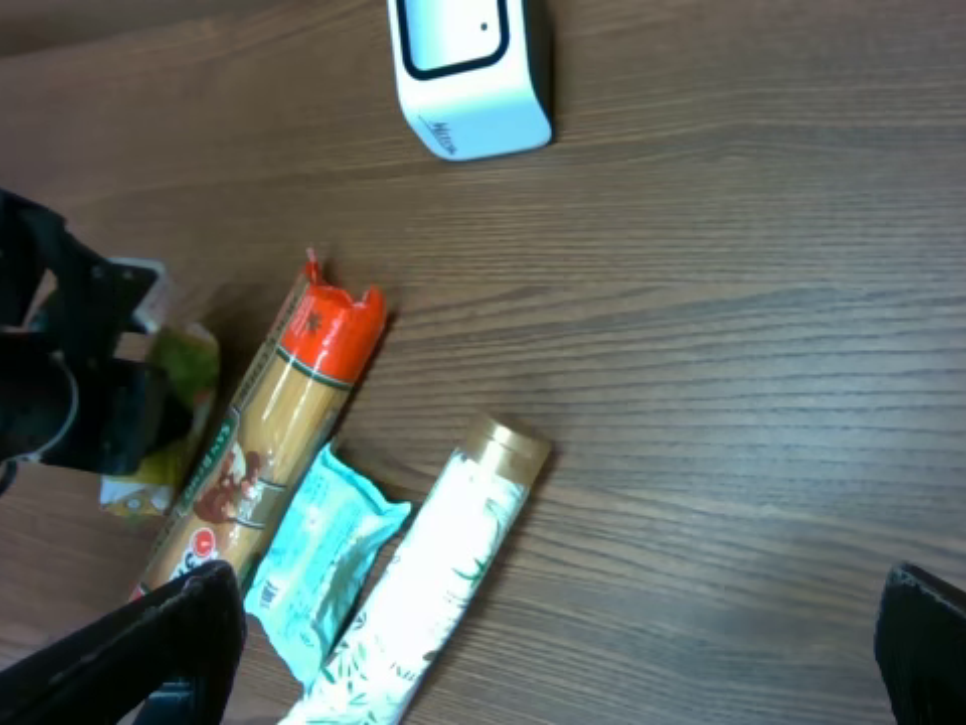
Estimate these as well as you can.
Seen from the camera, does reaching the pasta packet at (272, 433) from its left put the hand between the scanner at (469, 71) and the pasta packet at (272, 433)? Return JSON. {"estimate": "no"}
Which half of the photo should I crop off to remove the pasta packet at (272, 433), left or right? Return JSON. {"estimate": "left"}
If you crop this photo from the bottom edge upward, is the pasta packet at (272, 433) the last of the two to be cut away, compared with the scanner at (469, 71)? Return JSON. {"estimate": "no"}
For a loop over y counting down from height-1 in top-left-origin pixel coordinates, which is reached first, the scanner at (469, 71) or the pasta packet at (272, 433)? Return JSON. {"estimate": "the pasta packet"}
